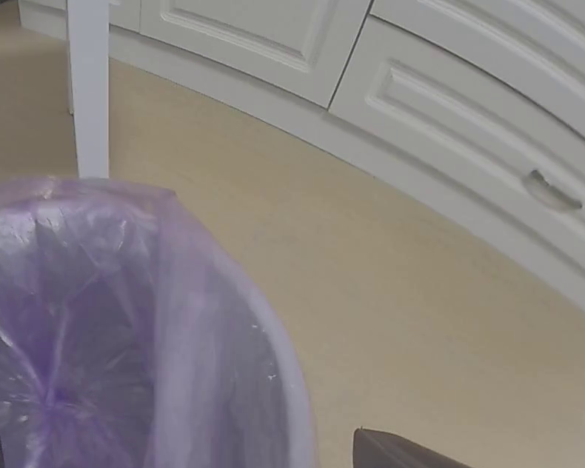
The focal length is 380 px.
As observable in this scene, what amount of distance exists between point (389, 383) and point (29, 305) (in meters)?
0.43

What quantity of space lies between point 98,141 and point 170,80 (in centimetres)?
56.2

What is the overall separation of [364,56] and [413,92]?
0.306ft

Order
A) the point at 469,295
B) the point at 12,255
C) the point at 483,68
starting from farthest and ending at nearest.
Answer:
1. the point at 469,295
2. the point at 483,68
3. the point at 12,255

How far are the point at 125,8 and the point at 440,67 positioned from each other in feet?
1.89

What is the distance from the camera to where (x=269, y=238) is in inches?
21.88

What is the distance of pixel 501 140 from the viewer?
600 millimetres

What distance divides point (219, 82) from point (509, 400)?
0.72m

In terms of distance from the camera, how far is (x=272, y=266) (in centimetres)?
52.6

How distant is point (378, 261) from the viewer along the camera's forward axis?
604mm

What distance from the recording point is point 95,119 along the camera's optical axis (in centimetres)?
24.0

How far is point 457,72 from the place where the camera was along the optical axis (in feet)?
1.84

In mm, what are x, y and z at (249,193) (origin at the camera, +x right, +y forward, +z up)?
(-65, 602, 63)

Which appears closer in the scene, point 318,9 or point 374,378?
point 374,378

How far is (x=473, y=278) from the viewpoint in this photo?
66.2 centimetres

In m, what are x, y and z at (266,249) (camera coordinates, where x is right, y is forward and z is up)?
(-0.035, 0.542, -0.021)

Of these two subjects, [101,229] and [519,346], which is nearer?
[101,229]

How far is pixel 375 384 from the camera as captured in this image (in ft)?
1.53

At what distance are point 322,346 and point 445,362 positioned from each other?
189 mm

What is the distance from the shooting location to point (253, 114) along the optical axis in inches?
29.22

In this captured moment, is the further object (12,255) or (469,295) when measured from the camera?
(469,295)

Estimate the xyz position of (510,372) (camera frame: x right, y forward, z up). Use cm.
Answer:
(34.2, 56.3, -20.0)

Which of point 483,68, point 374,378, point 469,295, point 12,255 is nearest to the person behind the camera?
point 12,255
